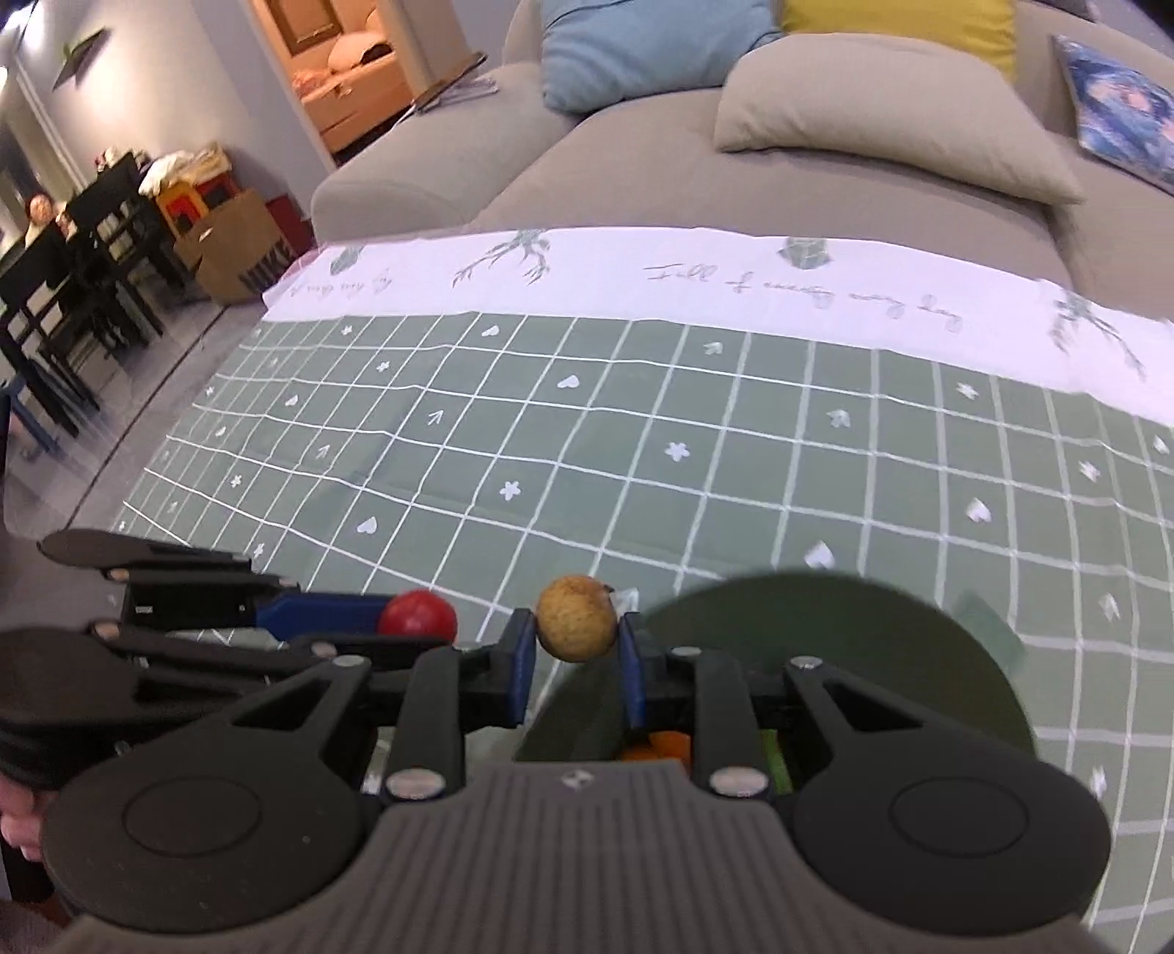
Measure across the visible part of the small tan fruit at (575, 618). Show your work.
True span ≈ 2.4 cm
Edges: (570, 575), (581, 661)
Span in pixels = √((581 - 570)² + (661 - 575)²) = 87 px
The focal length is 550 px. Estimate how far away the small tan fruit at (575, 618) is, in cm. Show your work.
Depth = focal length · true span / span in pixels = 550 · 2.4 / 87 = 15.2 cm
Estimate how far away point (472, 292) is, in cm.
49.6
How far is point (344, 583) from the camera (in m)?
0.333
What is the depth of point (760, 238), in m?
0.442
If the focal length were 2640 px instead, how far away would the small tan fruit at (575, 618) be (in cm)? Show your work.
Depth = focal length · true span / span in pixels = 2640 · 2.4 / 87 = 72.8 cm
